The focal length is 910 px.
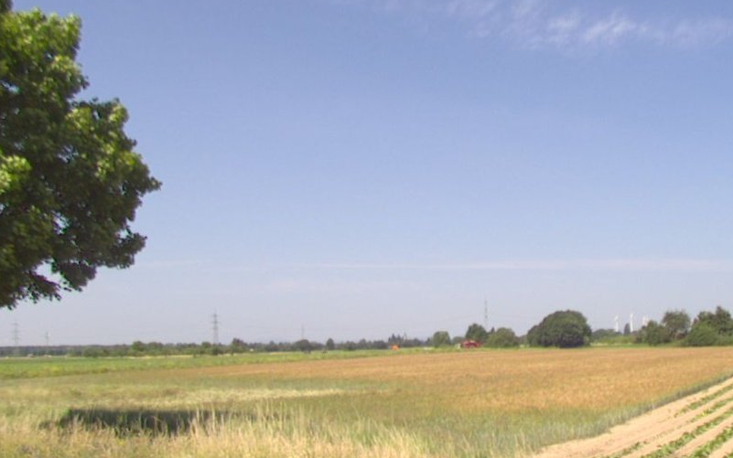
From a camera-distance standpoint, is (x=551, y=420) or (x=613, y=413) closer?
(x=551, y=420)

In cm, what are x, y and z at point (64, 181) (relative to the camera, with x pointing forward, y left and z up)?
(2140, 681, 99)

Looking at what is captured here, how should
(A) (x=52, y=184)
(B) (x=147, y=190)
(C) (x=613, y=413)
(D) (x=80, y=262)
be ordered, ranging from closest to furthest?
(A) (x=52, y=184), (B) (x=147, y=190), (D) (x=80, y=262), (C) (x=613, y=413)

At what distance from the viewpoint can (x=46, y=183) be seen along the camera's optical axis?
908 inches

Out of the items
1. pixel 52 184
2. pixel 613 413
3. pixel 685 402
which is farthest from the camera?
pixel 685 402

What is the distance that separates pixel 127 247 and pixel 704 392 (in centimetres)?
3110

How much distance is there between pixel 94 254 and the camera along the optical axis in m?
21.9

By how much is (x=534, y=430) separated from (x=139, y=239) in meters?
11.5

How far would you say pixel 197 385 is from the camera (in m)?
69.3

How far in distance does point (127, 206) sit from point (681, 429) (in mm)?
16980

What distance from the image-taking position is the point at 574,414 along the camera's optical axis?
26.4 metres

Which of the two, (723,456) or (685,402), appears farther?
(685,402)

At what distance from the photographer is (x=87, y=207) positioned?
84.3 ft

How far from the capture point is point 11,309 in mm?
21514

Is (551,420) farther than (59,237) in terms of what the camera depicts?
Yes

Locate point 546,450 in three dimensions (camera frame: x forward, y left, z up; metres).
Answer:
(21.22, -4.32, -5.14)

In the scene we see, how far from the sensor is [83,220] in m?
22.2

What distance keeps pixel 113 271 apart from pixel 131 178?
2.67 metres

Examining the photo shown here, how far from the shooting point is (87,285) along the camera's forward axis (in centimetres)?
2302

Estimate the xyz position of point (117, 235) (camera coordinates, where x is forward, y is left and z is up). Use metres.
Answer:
(22.10, 5.85, -0.20)

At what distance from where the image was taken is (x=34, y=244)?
63.7ft

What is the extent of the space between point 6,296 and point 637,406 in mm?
20764

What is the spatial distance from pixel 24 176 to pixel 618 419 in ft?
59.5
